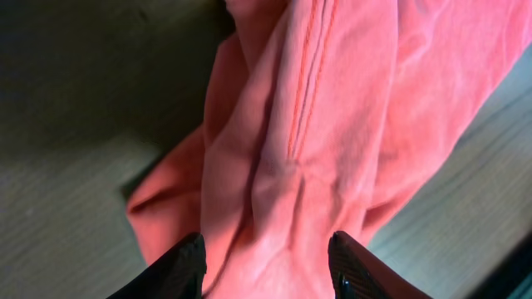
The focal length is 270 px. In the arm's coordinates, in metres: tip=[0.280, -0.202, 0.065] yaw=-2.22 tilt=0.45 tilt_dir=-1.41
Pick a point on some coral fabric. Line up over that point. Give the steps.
Coral fabric: at (293, 115)
Going straight down, the gripper lands at: (244, 214)
Gap right in the image ≈ 0.017 m
Gap up in the image ≈ 0.045 m
Image right, in the arm's axes = (cos(yaw), sin(yaw)) = (cos(-2.22), sin(-2.22)) = (-0.605, -0.797)
Image up, in the arm's axes = (-sin(yaw), cos(yaw)) = (0.797, -0.605)
Move = gap right * image right + gap up * image up = 0.017 * (-0.605, -0.797) + 0.045 * (0.797, -0.605) = (0.026, -0.041) m
Goal = tip + move = (0.280, -0.202) + (0.026, -0.041) = (0.306, -0.243) m
Distance to move = sqrt(0.026^2 + (-0.041)^2) = 0.049 m
Lined up before the move (within 0.02 m)? 0.049 >= 0.02, so no
